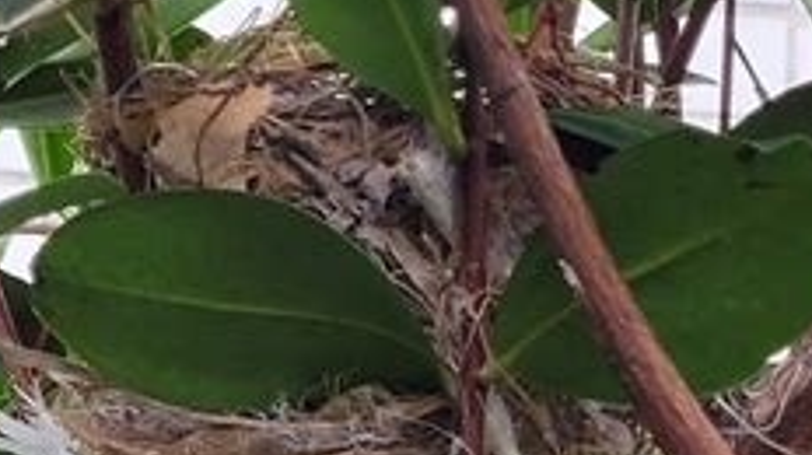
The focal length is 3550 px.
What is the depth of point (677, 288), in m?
0.609
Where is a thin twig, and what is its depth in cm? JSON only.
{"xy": [474, 421], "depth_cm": 64.3}
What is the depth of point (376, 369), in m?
0.648
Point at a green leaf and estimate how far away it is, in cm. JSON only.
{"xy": [225, 302], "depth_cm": 62.4}
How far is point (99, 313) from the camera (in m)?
0.623
